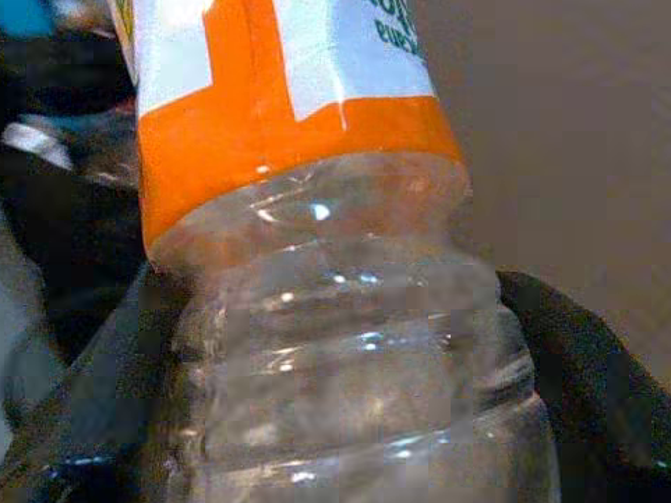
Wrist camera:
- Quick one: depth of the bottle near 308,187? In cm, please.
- 7.1 cm
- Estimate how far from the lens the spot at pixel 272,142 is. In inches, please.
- 2.8 in
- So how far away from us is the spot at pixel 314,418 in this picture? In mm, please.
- 69 mm
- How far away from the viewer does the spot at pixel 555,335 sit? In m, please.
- 0.077 m
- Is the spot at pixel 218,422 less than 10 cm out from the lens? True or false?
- true
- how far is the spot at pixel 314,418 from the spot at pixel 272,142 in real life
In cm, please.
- 3.5 cm
